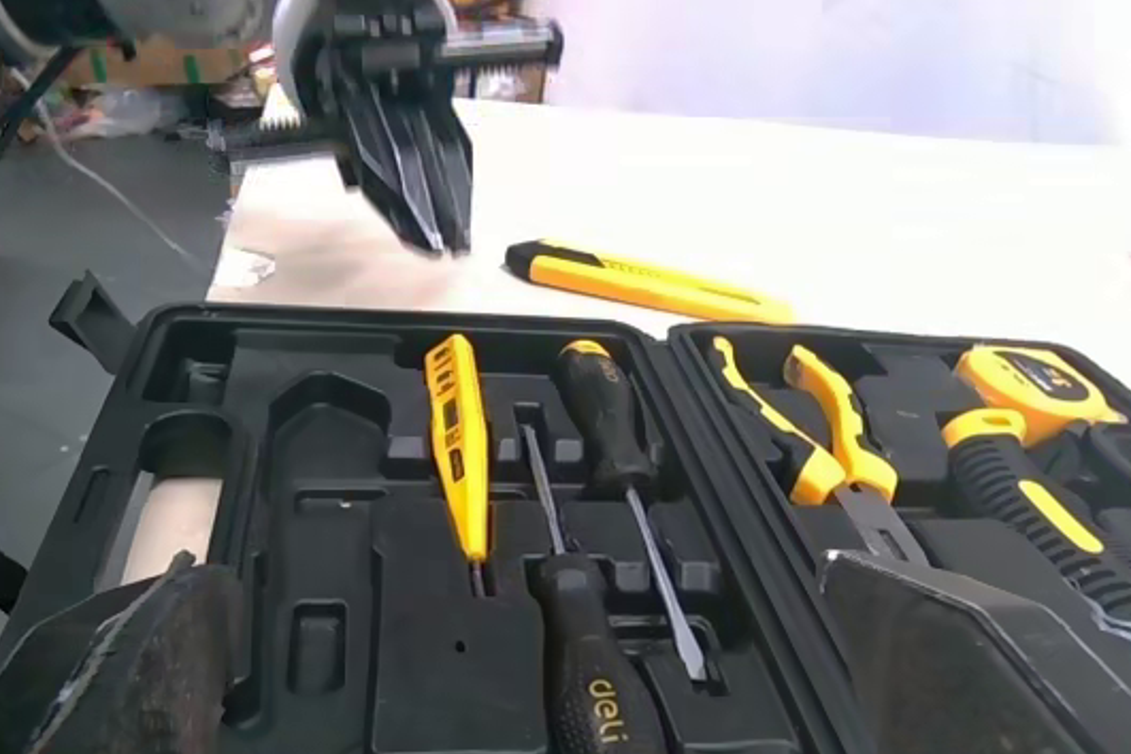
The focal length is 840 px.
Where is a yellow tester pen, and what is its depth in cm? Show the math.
Position in the image: (546, 263)
Edges: (507, 255), (792, 316)
Span in the image = √((792 - 507)² + (316 - 255)²) = 291 px
True span ≈ 14.5 cm
Distance = focal length · true span / span in the image = 840 · 14.5 / 291 = 41.9 cm
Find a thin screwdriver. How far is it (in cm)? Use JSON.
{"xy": [597, 395], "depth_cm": 29.1}
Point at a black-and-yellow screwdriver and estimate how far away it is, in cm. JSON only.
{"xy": [601, 710], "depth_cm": 18.6}
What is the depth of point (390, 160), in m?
0.282
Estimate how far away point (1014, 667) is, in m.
0.066
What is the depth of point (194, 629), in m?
0.084
